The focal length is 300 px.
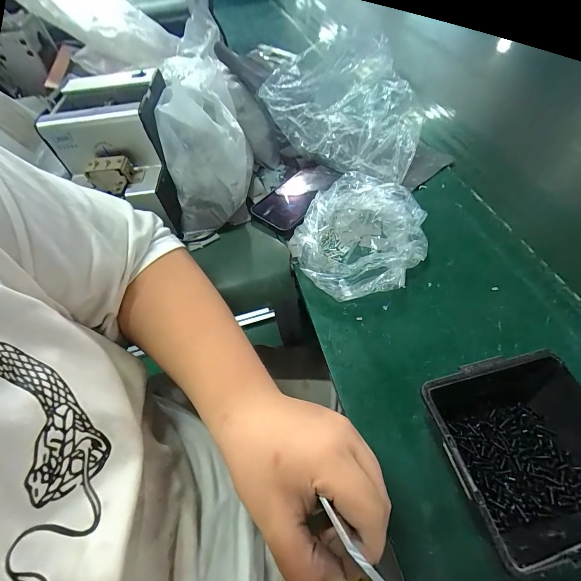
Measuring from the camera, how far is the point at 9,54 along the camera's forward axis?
44.9cm

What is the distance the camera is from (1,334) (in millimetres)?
167

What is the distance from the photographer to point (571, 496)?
9.02 inches

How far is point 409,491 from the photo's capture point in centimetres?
24.7

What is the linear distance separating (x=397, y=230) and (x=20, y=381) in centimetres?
37.0

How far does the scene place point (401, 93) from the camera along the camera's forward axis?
1.599 ft

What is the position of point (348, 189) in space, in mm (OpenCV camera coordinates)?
(75, -131, 395)

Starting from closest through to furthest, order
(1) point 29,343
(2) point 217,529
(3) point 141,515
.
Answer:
(1) point 29,343, (3) point 141,515, (2) point 217,529

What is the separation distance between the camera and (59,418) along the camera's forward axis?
17.3 centimetres

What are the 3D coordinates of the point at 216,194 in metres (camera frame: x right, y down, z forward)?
(-0.095, -0.124, 0.392)

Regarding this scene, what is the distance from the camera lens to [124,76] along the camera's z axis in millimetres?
409

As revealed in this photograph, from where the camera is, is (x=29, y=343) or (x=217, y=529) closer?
(x=29, y=343)

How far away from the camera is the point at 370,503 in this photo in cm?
16.0

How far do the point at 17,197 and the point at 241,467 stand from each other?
0.747ft

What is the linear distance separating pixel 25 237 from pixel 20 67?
1.522 feet

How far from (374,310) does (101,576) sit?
29.8 centimetres

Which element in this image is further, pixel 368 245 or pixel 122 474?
pixel 368 245

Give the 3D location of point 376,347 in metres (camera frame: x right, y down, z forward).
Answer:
(0.092, 0.061, 0.325)

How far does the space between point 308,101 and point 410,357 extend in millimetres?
426

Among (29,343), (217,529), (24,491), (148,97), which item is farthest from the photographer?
(148,97)

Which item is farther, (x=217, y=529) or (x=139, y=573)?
(x=217, y=529)

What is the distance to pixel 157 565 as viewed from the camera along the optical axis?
19.8 centimetres

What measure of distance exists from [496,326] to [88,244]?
396 mm
